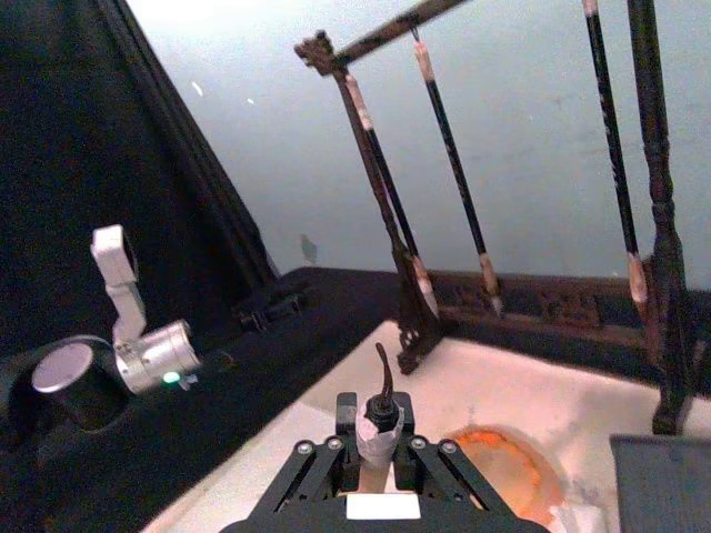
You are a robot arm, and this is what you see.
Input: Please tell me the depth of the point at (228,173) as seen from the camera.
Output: 42.0 inches
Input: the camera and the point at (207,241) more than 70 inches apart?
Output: no
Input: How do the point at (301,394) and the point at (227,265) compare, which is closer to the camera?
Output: the point at (301,394)
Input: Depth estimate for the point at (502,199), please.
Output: 22.0 inches
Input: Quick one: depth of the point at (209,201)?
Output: 41.9 inches
